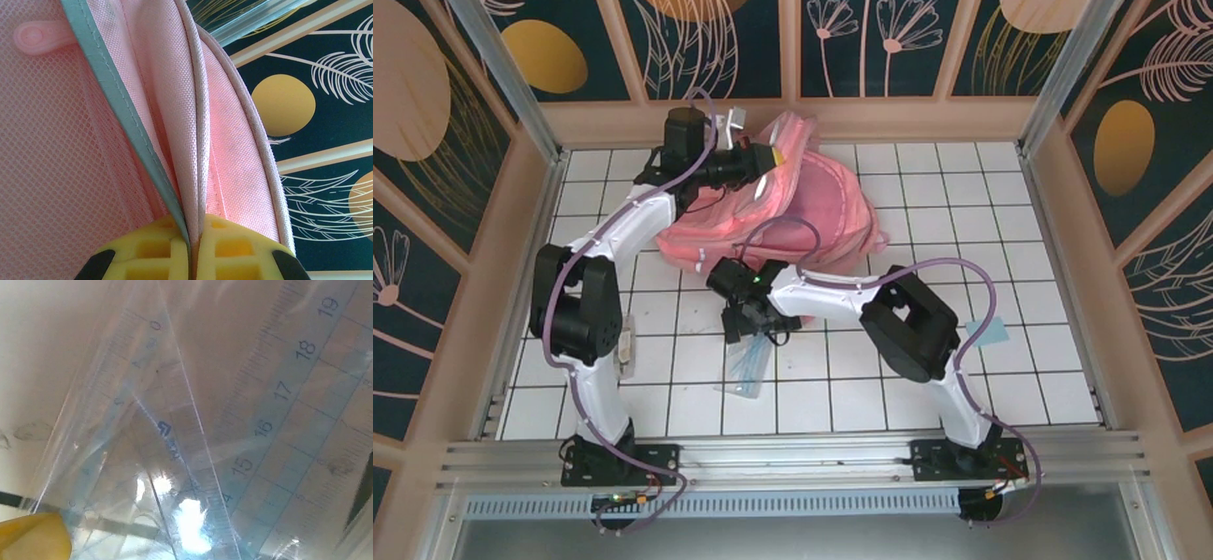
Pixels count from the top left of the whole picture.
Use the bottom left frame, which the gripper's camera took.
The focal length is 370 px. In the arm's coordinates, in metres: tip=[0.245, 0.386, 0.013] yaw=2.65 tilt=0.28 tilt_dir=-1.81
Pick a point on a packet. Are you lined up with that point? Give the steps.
Packet: pixel (283, 389)
Going straight down, the gripper lands at: (235, 523)
Offset right in the picture: about 0.012 m
Offset up in the picture: about 0.036 m
Picture right, in the arm's axes = (cos(yaw), sin(yaw)) = (cos(2.65), sin(2.65)) = (-0.882, 0.472)
Picture up, in the arm's axes = (-sin(yaw), cos(yaw)) = (-0.472, -0.882)
Move = offset right * picture right + offset up * picture up = 0.012 * (-0.882, 0.472) + 0.036 * (-0.472, -0.882) = (-0.028, -0.026) m
Goal = tip + move = (0.245, 0.386) + (-0.028, -0.026) = (0.217, 0.360) m
Length of the move = sqrt((-0.028)^2 + (-0.026)^2) = 0.038 m
Lined up (within 0.02 m)? 0.038 >= 0.02, so no
